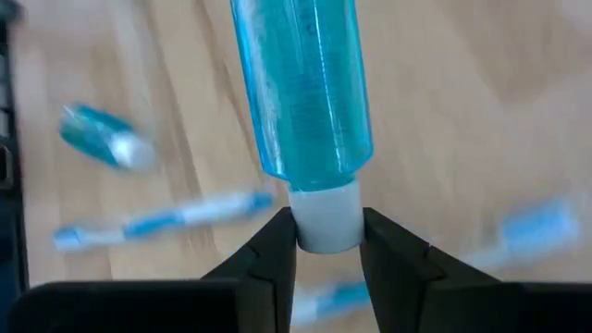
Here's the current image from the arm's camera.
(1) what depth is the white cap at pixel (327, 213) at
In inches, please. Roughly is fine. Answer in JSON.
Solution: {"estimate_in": 3}
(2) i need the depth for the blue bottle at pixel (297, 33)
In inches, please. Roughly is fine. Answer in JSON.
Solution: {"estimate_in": 3}
